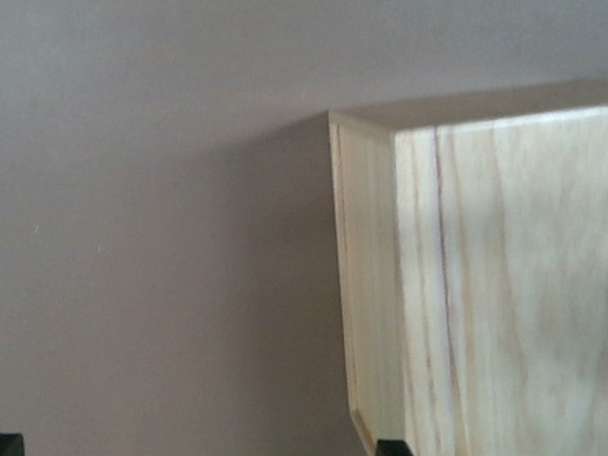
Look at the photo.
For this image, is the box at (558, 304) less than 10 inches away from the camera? no
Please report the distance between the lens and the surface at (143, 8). approximately 21.6 inches
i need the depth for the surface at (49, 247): approximately 23.2 inches
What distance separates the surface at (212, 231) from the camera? approximately 24.1 inches
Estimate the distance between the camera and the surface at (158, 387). approximately 25.5 inches
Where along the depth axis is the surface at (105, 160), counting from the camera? approximately 22.7 inches
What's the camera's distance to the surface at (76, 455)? approximately 25.6 inches
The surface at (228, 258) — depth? approximately 24.5 inches
